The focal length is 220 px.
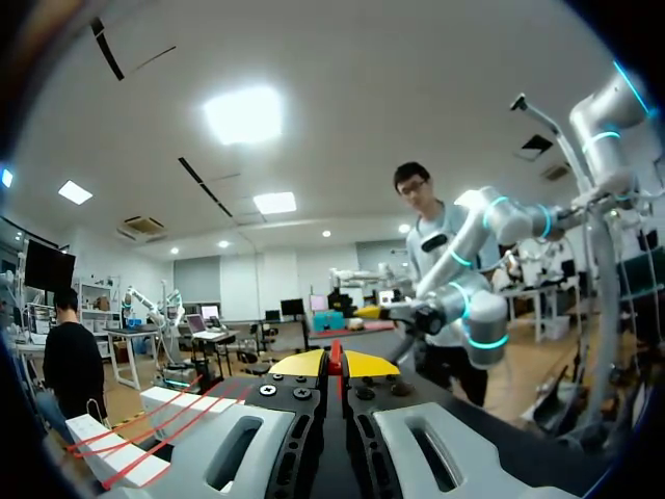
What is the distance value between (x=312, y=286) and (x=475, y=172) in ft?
12.775

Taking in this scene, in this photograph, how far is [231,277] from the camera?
475.2 cm

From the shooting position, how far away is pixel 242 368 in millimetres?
3138

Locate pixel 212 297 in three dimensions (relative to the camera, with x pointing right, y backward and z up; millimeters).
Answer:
(-3034, -4677, -995)

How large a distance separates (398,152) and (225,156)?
1.975m

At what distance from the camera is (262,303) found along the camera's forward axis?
4.655m

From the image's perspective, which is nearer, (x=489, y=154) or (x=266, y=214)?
(x=489, y=154)

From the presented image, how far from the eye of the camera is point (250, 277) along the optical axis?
4764 mm

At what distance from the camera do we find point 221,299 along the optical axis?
467.1 cm

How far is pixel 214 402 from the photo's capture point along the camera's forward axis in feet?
0.907

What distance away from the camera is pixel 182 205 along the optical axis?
2.693 metres

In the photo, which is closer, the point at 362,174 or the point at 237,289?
the point at 362,174

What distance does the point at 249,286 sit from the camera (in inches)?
186.20

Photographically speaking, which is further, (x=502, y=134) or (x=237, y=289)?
(x=237, y=289)

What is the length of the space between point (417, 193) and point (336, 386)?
80.0 cm

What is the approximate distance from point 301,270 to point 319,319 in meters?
2.845

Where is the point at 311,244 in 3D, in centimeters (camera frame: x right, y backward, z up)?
(-58.9, -491.9, 27.0)

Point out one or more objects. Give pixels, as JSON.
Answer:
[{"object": "tape", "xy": [335, 355]}]
